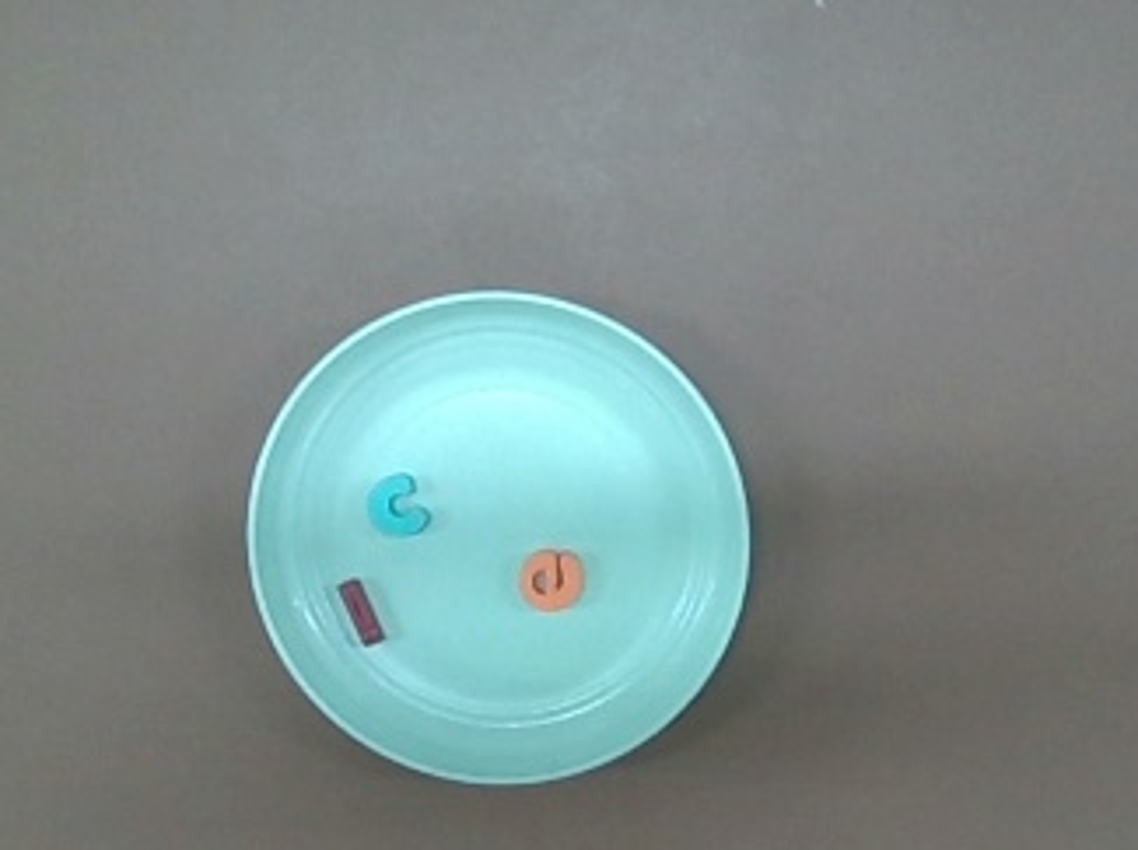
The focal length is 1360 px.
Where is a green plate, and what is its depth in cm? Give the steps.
Location: (498, 522)
Opposite edges: (250, 538), (747, 538)
Apparent size = 747 - 250 = 497 px
Physical size ≈ 19.7 cm
Depth = focal length * physical size / apparent size = 1360 * 19.7 / 497 = 53.9 cm
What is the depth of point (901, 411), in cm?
54.9
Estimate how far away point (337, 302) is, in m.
0.543
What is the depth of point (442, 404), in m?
0.543
